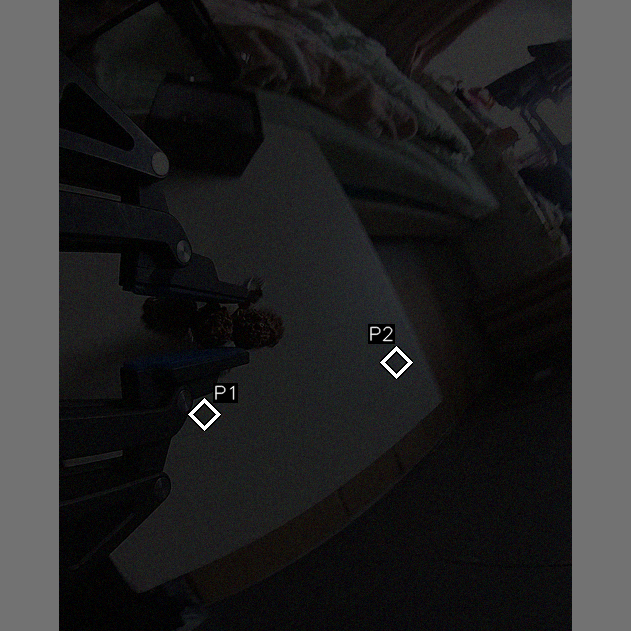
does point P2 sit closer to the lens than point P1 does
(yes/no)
No.
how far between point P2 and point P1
Around 21.7 centimeters, point to point.
